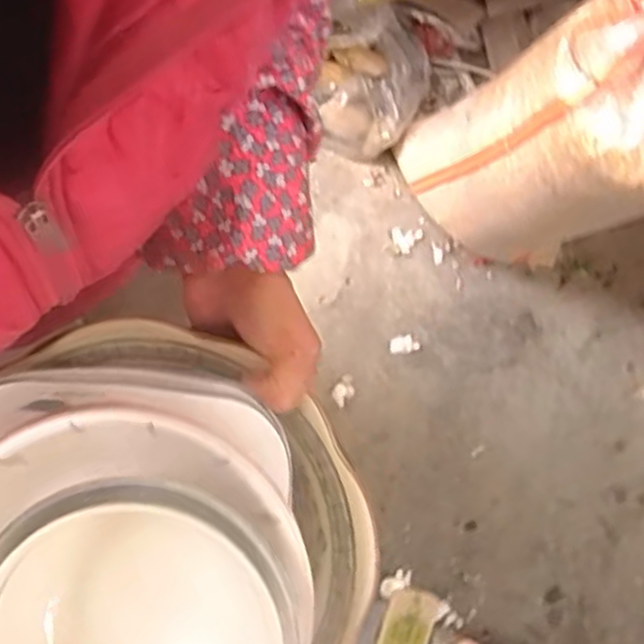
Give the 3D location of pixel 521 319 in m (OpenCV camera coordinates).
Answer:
(0.378, -0.010, 1.562)

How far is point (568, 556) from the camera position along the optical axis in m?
1.495

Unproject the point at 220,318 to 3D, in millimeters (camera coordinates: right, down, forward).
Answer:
(-58, -3, 431)

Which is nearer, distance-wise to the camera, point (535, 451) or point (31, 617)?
point (31, 617)

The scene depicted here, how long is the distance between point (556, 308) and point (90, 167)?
56.89 inches

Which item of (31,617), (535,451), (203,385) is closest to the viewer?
(31,617)

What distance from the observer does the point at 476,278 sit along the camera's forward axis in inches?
60.82

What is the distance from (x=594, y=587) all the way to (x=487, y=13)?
110.0cm

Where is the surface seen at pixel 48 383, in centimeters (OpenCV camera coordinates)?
(-14.9, 3.4, 40.2)

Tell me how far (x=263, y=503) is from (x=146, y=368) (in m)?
0.106

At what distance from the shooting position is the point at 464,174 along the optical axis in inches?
48.67

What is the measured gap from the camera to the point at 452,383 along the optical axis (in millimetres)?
1506

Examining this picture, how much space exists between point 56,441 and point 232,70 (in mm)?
216

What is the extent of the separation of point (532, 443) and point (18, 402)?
124.2 centimetres

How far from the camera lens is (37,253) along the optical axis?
248 mm

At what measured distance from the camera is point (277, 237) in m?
0.412

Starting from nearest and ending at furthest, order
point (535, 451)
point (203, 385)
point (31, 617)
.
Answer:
point (31, 617) → point (203, 385) → point (535, 451)

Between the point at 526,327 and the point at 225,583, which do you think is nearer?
the point at 225,583

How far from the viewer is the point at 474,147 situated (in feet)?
4.029

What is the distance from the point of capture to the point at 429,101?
60.45 inches

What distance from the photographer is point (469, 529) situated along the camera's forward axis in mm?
1474

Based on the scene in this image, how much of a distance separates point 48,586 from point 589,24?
907mm
